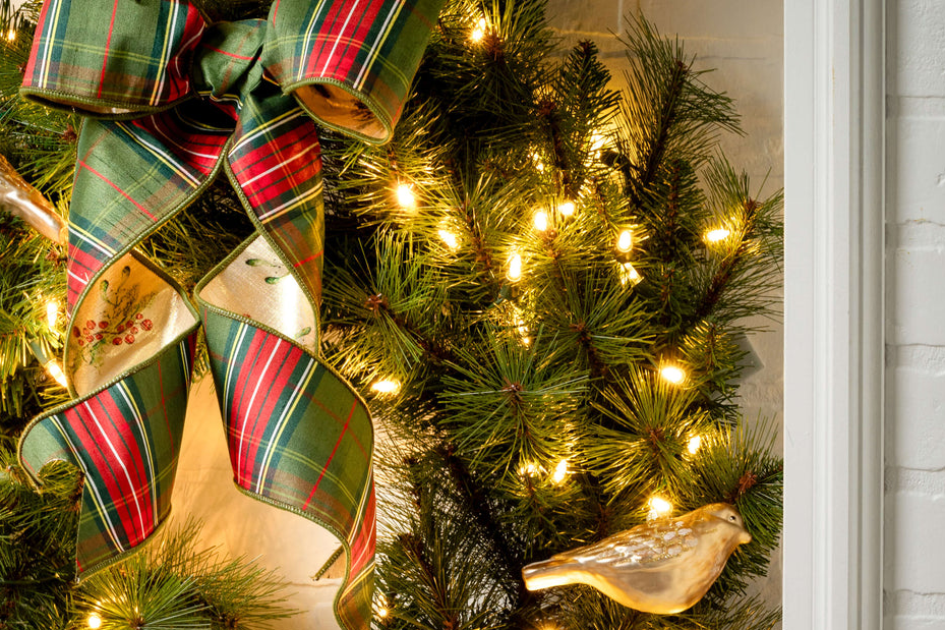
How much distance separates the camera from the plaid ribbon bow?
Seen from the camera, the plaid ribbon bow lies at a depth of 43.1 in.
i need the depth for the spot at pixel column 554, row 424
In camera coordinates, the spot at pixel column 554, row 424 has a depth of 43.5 in.
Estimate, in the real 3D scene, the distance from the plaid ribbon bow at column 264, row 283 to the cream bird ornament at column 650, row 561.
The straight-line distance between the plaid ribbon bow at column 264, row 283 and the cream bird ornament at column 650, row 561 is 10.8 in.
